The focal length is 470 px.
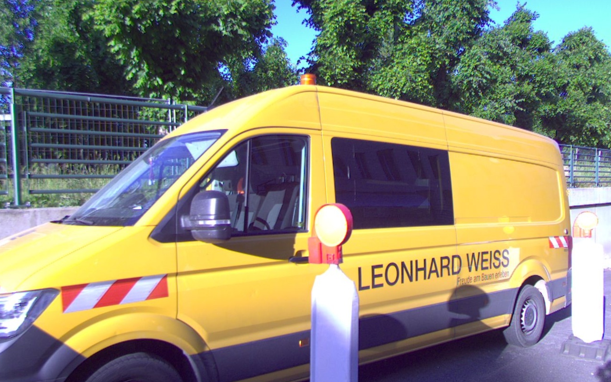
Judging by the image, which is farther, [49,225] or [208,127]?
[49,225]

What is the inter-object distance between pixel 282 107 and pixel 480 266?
2.57 m

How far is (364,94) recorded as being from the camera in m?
4.05

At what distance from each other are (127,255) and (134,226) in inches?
6.6

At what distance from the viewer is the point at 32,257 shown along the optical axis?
2577mm

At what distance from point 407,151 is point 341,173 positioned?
0.85m

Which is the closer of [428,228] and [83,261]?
[83,261]

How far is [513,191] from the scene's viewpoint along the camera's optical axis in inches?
204

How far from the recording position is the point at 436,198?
14.4 ft

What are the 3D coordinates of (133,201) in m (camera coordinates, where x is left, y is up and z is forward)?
(1.09, -0.06, 3.01)

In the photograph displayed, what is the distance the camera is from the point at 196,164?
304 cm

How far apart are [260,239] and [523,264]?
3425 mm

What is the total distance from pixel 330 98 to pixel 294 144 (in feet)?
1.58

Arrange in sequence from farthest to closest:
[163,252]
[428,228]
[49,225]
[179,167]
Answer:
1. [428,228]
2. [49,225]
3. [179,167]
4. [163,252]

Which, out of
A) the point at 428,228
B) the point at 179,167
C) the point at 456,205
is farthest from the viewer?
the point at 456,205

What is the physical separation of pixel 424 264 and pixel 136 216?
252cm

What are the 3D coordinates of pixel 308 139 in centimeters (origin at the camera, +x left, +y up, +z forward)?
(-2, 38, 360)

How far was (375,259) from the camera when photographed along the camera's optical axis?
3.82 metres

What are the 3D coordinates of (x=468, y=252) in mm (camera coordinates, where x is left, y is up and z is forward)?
(-1601, -580, 4562)

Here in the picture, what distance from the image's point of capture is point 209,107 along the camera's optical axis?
3998mm

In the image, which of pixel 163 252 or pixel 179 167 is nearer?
pixel 163 252

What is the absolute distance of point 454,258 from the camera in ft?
14.6

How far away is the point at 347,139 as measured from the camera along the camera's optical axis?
379 cm
